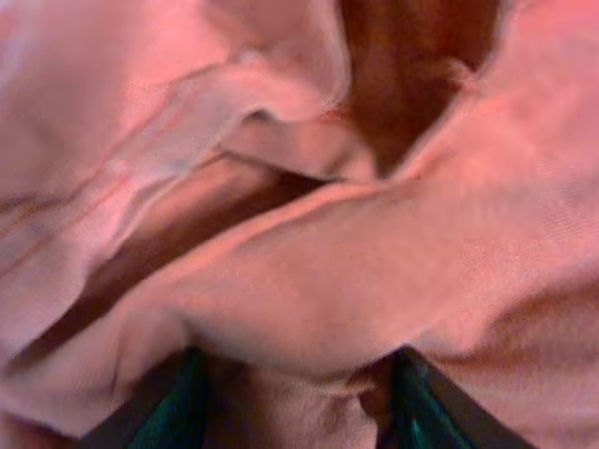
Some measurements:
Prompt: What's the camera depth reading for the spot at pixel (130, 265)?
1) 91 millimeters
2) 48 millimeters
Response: 1

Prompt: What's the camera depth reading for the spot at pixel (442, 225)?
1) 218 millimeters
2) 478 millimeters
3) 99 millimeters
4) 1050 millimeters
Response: 3

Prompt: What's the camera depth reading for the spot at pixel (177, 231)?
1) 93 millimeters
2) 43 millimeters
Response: 1

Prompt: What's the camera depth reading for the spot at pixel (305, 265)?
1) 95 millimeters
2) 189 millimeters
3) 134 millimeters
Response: 1

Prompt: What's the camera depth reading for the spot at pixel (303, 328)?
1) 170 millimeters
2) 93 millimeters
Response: 2

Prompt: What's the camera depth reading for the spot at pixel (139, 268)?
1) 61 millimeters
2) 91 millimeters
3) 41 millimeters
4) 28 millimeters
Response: 2

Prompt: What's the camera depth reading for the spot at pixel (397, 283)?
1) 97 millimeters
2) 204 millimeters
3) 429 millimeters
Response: 1

